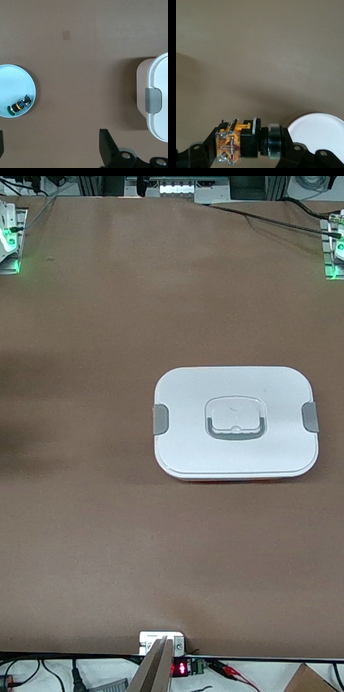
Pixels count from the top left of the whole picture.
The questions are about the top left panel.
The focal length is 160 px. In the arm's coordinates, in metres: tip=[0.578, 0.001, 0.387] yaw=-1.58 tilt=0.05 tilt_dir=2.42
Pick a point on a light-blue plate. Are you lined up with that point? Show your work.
Light-blue plate: pixel (2, 86)
Going straight down, the gripper lands at: (63, 75)
Error right in the picture ≈ -0.212 m
Error up in the picture ≈ -0.036 m
Picture right, in the arm's axes = (cos(yaw), sin(yaw)) = (cos(-1.58), sin(-1.58)) = (-0.009, -1.000)
Picture up, in the arm's axes = (-sin(yaw), cos(yaw)) = (1.000, -0.009)
Move = error right · picture right + error up · picture up = -0.212 · (-0.009, -1.000) + (-0.036) · (1.000, -0.009) = (-0.034, 0.212) m
Goal = tip + move = (0.578, 0.001) + (-0.034, 0.212) = (0.544, 0.213) m
Distance to move = √((-0.034)² + 0.212²) = 0.215 m
Lined up (within 0.02 m)? 0.215 ≥ 0.02, so no
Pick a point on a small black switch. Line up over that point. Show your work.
Small black switch: pixel (20, 105)
Going straight down, the gripper lands at: (63, 75)
Error right in the picture ≈ -0.141 m
Error up in the picture ≈ -0.090 m
Picture right, in the arm's axes = (cos(yaw), sin(yaw)) = (cos(-1.58), sin(-1.58)) = (-0.009, -1.000)
Picture up, in the arm's axes = (-sin(yaw), cos(yaw)) = (1.000, -0.009)
Move = error right · picture right + error up · picture up = -0.141 · (-0.009, -1.000) + (-0.090) · (1.000, -0.009) = (-0.089, 0.142) m
Goal = tip + move = (0.578, 0.001) + (-0.089, 0.142) = (0.489, 0.143) m
Distance to move = √((-0.089)² + 0.142²) = 0.168 m
Lined up before the move (within 0.02 m)? 0.168 ≥ 0.02, so no
